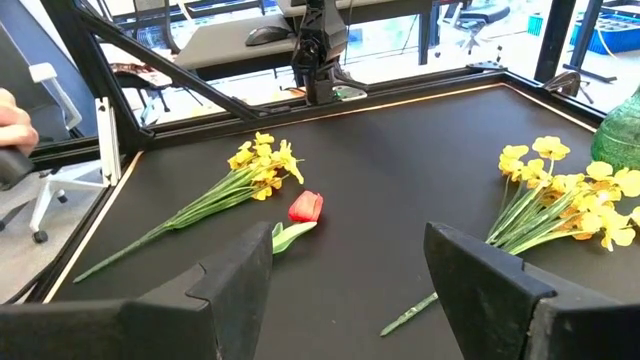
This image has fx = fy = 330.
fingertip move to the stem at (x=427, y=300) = Right: 7 cm; down: 14 cm; forward: 13 cm.
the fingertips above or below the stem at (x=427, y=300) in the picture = Above.
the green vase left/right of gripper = Right.
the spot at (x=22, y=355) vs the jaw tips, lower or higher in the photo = Lower.
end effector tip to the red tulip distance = 25 cm.
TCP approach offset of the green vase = 23 cm.
